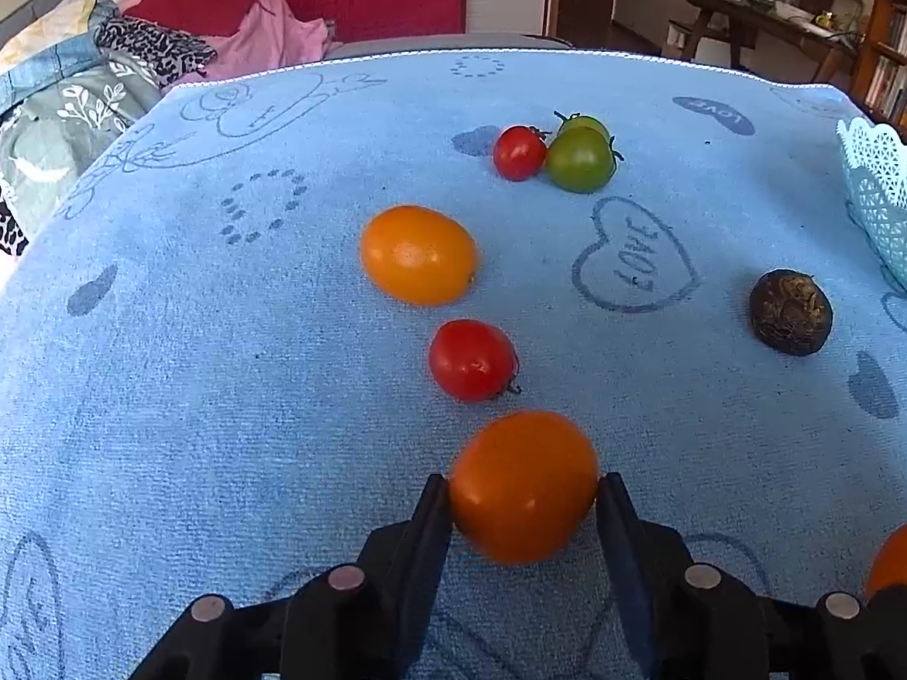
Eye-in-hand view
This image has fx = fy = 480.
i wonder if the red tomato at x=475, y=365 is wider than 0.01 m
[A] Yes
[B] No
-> A
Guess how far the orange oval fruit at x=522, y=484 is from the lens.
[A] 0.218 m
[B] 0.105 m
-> B
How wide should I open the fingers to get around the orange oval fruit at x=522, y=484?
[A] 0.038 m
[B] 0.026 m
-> A
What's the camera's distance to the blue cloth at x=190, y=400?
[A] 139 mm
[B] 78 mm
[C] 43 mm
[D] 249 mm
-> A
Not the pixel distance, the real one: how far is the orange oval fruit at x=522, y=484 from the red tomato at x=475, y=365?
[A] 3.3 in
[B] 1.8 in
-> B
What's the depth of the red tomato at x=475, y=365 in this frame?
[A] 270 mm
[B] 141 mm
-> B
